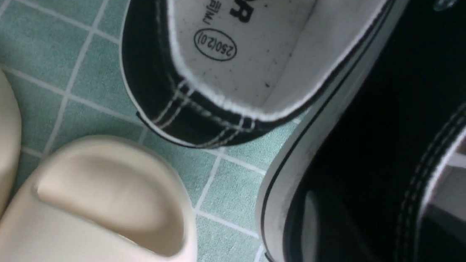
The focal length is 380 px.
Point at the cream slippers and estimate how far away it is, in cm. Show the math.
Location: (98, 208)
Endpoints: (9, 205), (191, 205)
Size in pixels = 191 - 9 = 182 px
True size ≈ 9.3 cm
Distance from the camera = focal length · true size / size in pixels = 380 · 9.3 / 182 = 19.4 cm
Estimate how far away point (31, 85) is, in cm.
21.1
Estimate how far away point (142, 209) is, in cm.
21.2
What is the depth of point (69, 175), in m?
0.199
